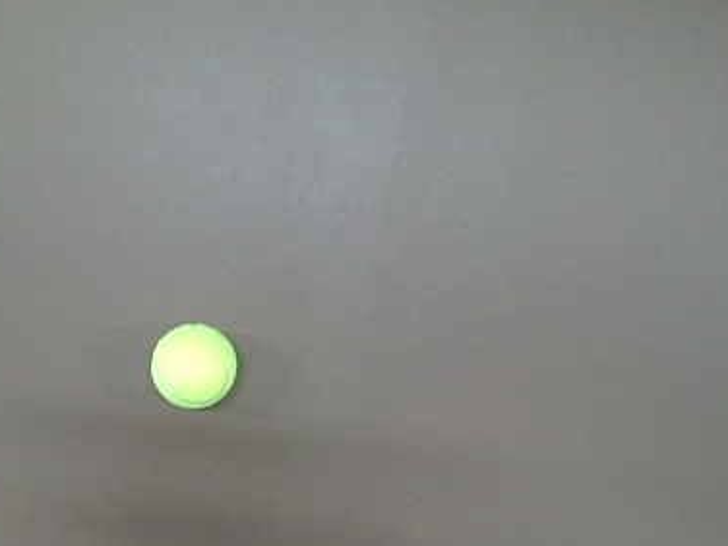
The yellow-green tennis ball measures 65 millimeters across.
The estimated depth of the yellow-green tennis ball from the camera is 561 millimeters.
